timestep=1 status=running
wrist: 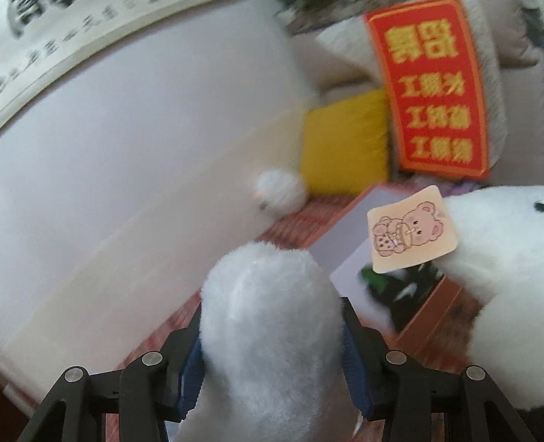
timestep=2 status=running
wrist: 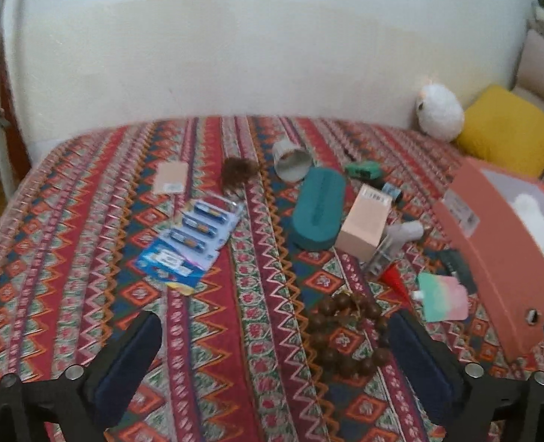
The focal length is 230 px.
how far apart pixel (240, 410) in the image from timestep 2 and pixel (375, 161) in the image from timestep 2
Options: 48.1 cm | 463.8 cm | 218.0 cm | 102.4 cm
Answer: 48.1 cm
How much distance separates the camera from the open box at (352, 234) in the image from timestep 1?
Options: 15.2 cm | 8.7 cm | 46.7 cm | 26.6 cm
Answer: 46.7 cm
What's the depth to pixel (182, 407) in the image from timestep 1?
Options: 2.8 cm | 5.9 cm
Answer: 5.9 cm
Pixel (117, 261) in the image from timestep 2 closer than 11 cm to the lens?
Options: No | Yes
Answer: No
